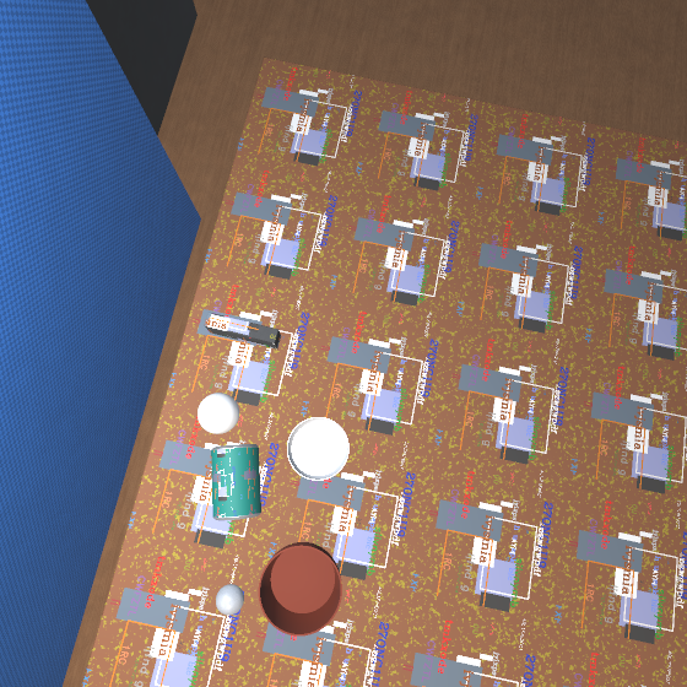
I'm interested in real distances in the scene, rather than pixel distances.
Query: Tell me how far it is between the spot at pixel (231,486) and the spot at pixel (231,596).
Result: about 6.5 inches
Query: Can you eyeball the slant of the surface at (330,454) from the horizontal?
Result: about 0°
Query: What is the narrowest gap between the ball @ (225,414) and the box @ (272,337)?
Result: about 3.9 inches
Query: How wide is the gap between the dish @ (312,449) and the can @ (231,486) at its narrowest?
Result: about 1.8 inches
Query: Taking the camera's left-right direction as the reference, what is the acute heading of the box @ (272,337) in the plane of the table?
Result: about 14°
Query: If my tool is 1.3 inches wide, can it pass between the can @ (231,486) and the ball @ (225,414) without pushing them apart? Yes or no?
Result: no
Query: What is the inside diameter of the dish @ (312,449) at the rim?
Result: about 3.9 inches
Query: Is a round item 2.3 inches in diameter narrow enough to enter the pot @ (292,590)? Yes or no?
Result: yes
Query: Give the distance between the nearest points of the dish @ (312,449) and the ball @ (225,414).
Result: about 3.4 inches
